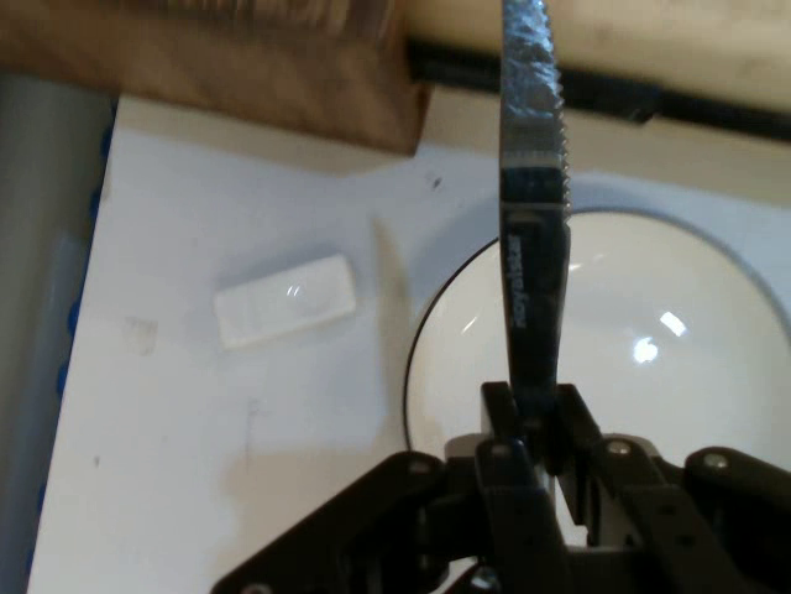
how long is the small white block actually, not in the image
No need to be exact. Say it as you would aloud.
three inches
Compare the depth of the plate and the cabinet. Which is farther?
the plate
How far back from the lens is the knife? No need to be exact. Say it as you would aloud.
six inches
